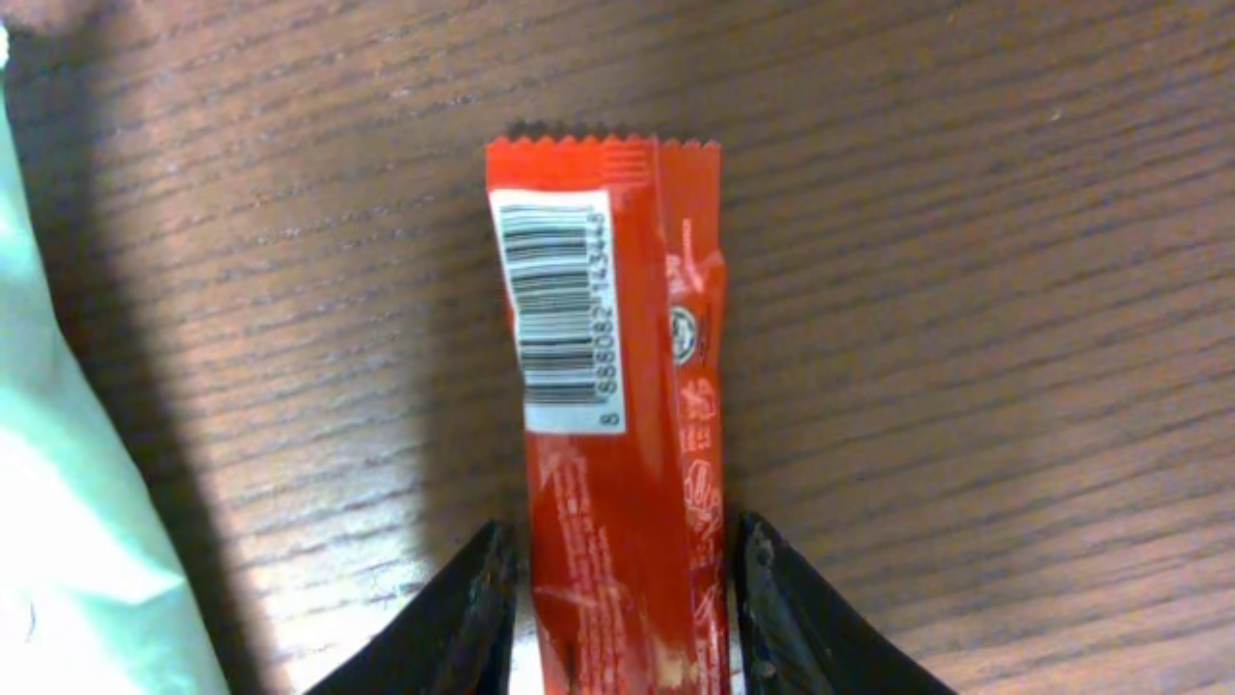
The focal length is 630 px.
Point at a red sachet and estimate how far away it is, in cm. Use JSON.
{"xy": [606, 203], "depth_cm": 8.3}
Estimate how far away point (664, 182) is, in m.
0.086
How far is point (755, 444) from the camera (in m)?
0.097
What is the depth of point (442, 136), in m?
0.092
